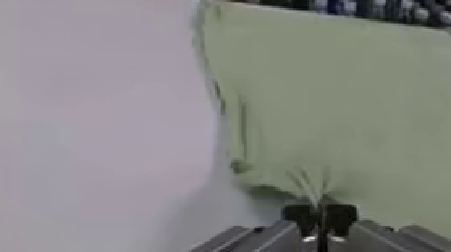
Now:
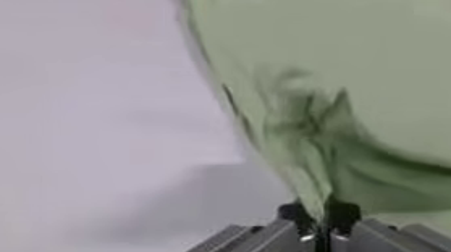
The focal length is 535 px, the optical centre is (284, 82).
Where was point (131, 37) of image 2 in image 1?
[156, 58]
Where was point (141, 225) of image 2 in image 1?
[159, 166]
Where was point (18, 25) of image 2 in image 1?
[80, 47]
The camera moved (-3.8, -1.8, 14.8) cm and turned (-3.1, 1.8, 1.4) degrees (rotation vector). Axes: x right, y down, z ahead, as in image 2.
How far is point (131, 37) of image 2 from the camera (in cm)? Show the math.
Match in image 1: (156, 58)
Lens distortion: small
With the camera's turn undone = (156, 58) rotated by (3.1, -1.8, -1.4) degrees = (137, 32)
Disparity in x = 137 - 131 = 6 px, too small to triangulate
Depth ~ 34.0 cm
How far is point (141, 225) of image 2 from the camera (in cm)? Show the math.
Match in image 1: (159, 166)
Lens distortion: small
With the camera's turn undone = (159, 166) rotated by (3.1, -1.8, -1.4) degrees = (144, 140)
Disparity in y = 140 - 225 = -85 px
Pixels from centre = 140 - 82 = 58 px
Depth = (focal length * move down - pixels from centre * move ahead) / disparity = (535 * (-1.8) - 58 * 14.8) / (-85) = (-963 - 858.4) / (-85) = -1821.4 / (-85) = 21.4 cm
